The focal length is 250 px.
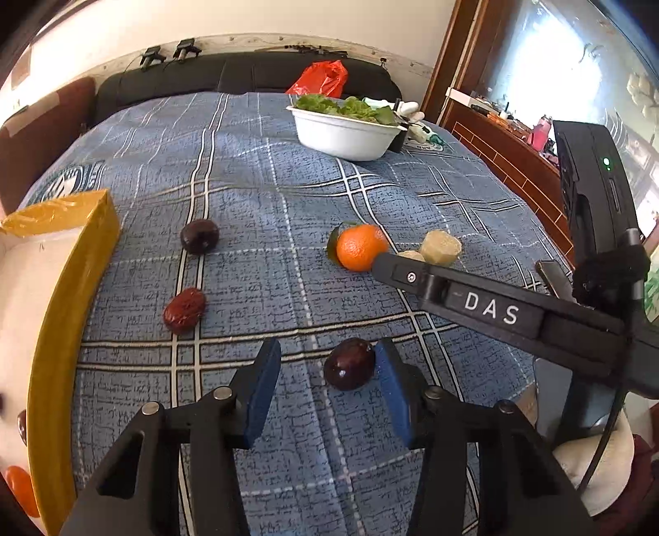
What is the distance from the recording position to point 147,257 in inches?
6.17

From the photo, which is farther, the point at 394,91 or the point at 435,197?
the point at 394,91

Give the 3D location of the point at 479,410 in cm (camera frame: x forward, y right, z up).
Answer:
(6.5, 5.0, -4.4)

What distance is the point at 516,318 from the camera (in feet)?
0.20

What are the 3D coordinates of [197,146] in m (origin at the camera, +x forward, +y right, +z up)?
(0.261, -0.167, 0.168)

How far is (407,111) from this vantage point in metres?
0.33

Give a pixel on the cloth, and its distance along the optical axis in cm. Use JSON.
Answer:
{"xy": [255, 197], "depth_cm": 20.2}

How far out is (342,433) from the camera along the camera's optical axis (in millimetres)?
114

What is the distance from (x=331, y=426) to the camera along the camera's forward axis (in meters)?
0.12

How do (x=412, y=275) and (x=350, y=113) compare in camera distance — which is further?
(x=350, y=113)

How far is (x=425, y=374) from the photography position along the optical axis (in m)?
0.14

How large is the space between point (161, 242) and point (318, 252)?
0.418ft

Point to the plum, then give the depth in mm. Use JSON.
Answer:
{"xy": [349, 369], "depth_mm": 116}

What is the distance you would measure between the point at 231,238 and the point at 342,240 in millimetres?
84

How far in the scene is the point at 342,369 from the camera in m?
0.12

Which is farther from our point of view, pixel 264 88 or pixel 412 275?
pixel 264 88

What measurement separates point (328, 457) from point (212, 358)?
82mm

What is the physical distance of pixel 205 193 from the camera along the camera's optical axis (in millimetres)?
202
